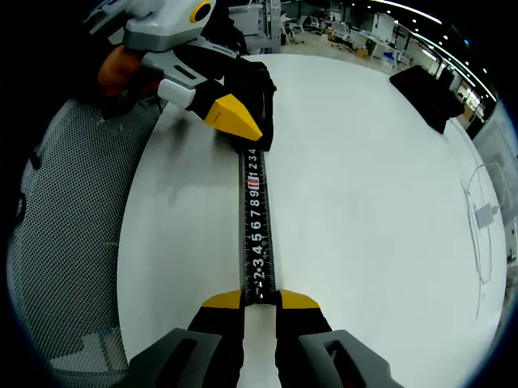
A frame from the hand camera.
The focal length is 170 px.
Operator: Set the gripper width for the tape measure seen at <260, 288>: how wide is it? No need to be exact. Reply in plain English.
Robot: The real-world width of the tape measure seen at <260, 288> is close to 2 centimeters.
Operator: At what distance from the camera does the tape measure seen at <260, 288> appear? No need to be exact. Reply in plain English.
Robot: In this image, the depth of the tape measure seen at <260, 288> is roughly 11 centimeters.
